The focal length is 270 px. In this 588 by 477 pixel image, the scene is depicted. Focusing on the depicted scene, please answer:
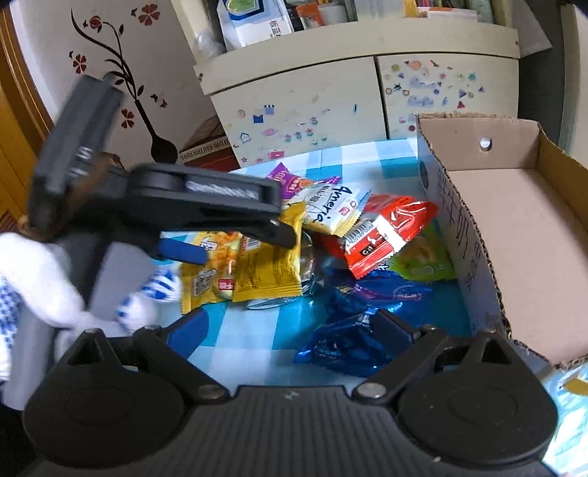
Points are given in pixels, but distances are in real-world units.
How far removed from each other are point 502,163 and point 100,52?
123.3 centimetres

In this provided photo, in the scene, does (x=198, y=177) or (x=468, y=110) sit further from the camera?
(x=468, y=110)

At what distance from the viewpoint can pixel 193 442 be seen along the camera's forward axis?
0.127ft

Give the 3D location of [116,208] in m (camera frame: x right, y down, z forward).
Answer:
(-0.084, -0.019, 0.112)

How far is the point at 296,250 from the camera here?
217mm

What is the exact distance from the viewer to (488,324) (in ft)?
0.42

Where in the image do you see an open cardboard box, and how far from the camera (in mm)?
(515, 235), 198 mm

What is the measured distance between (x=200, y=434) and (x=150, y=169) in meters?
0.11

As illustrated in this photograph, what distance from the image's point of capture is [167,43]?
0.66m

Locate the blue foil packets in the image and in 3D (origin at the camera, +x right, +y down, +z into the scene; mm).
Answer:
[349, 330], at (36, 51, 160)

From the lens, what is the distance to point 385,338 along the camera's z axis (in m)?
0.11

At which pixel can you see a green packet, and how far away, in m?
(423, 261), 0.213 m

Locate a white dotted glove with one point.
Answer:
(48, 283)

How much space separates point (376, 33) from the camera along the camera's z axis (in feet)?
0.93

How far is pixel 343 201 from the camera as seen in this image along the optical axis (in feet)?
0.78

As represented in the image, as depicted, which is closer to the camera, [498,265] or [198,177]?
[198,177]

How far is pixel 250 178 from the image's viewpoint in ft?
0.43

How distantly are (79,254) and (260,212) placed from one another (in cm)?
9.6

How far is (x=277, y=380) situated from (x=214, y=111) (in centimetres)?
91.3

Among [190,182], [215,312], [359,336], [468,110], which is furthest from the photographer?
[468,110]

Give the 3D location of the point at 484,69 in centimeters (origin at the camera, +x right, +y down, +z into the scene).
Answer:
(30.6, -28.0, 27.8)
